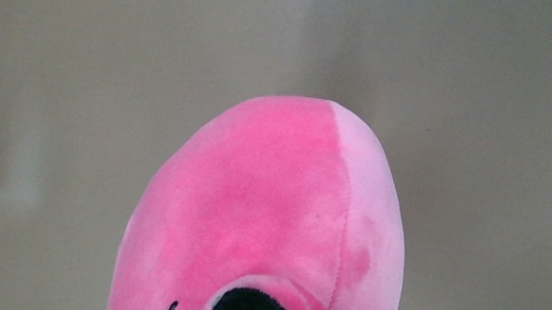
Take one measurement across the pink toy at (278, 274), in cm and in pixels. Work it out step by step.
Actual span ≈ 11.9 cm
Edges: (115, 274), (402, 274)
Span in the image = 402 − 115 = 287 px
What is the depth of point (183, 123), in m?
0.528
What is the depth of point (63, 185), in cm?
57.1
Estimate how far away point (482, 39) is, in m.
0.467
